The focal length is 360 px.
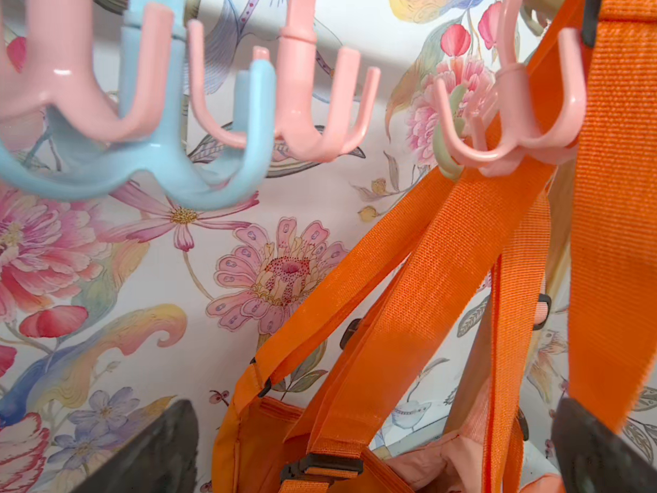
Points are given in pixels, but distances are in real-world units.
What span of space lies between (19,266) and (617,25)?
359 mm

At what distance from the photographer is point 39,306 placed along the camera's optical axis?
0.987ft

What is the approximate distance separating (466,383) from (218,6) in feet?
1.14

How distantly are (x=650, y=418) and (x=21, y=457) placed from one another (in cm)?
74.8

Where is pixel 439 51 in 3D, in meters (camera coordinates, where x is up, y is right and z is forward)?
(0.189, 0.117, 0.346)

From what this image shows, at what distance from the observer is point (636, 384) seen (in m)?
0.12

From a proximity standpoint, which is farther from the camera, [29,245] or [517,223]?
[29,245]

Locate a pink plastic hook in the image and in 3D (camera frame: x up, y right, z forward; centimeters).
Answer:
(508,126), at (4.4, 7.1, 12.9)

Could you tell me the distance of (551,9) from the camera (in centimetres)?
15.7

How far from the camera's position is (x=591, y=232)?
115 millimetres

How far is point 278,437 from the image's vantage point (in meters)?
0.36

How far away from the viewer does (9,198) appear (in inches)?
10.31

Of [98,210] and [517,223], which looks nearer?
[517,223]

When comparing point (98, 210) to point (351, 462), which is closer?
point (351, 462)

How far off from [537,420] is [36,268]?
76.6 centimetres

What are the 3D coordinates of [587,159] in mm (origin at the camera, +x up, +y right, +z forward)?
(27, 87, 108)

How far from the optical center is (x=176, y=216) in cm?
31.5

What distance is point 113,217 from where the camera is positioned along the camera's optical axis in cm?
29.4
